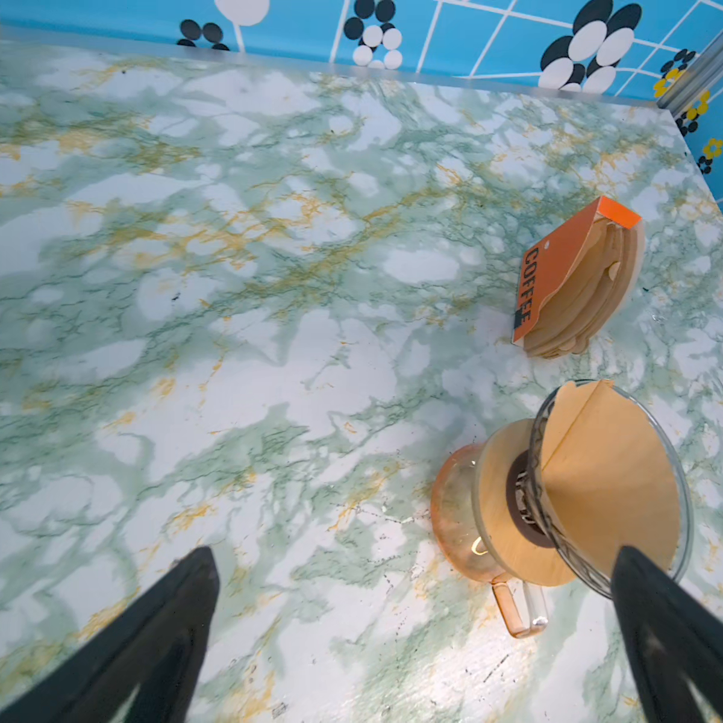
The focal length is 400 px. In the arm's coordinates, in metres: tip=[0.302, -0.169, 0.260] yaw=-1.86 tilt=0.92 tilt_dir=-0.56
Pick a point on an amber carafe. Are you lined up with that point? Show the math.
Amber carafe: at (454, 520)
Spot straight below the gripper: (301, 539)
Error right in the picture ≈ 0.126 m
Error up in the picture ≈ 0.011 m
Picture right, in the arm's axes = (cos(yaw), sin(yaw)) = (cos(-1.86), sin(-1.86)) = (-0.285, -0.958)
Picture up, in the arm's axes = (-sin(yaw), cos(yaw)) = (0.958, -0.285)
Move = error right · picture right + error up · picture up = 0.126 · (-0.285, -0.958) + 0.011 · (0.958, -0.285) = (-0.025, -0.124) m
Goal = tip + move = (0.302, -0.169) + (-0.025, -0.124) = (0.277, -0.293) m
Distance to move = √((-0.025)² + (-0.124)²) = 0.126 m
Lined up (within 0.02 m)? 0.126 ≥ 0.02, so no
